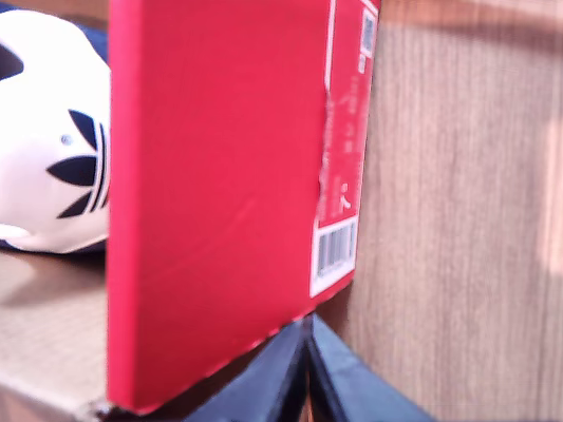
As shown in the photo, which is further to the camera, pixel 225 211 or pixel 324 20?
pixel 324 20

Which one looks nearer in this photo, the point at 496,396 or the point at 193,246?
the point at 193,246

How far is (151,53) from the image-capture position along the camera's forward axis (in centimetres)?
7.2

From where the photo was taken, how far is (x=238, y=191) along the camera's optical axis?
3.76 inches

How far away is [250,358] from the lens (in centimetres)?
11.0

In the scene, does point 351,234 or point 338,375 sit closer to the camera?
point 338,375

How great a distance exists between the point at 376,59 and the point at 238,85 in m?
0.095

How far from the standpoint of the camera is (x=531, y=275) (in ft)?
0.497

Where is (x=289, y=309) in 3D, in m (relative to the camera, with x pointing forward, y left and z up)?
(0.122, -0.002, -0.026)

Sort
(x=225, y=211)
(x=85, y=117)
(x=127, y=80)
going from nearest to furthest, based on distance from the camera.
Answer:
(x=127, y=80)
(x=225, y=211)
(x=85, y=117)

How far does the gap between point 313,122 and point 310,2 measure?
0.091 ft

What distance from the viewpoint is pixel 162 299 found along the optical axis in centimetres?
8.0

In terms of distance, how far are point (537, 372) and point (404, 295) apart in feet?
0.158

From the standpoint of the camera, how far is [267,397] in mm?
86

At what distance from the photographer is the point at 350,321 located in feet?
0.595

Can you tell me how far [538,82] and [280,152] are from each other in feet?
0.303

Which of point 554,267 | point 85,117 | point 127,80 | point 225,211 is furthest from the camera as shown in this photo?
point 554,267

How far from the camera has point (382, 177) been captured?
0.172m

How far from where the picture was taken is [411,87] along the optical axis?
0.545 ft

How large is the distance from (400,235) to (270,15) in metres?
0.098

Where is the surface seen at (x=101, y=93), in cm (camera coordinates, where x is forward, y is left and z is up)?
(12.4, 4.6, 3.0)

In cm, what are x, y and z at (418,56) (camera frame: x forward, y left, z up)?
(16.5, -4.7, 5.3)

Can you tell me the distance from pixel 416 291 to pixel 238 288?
9.1cm
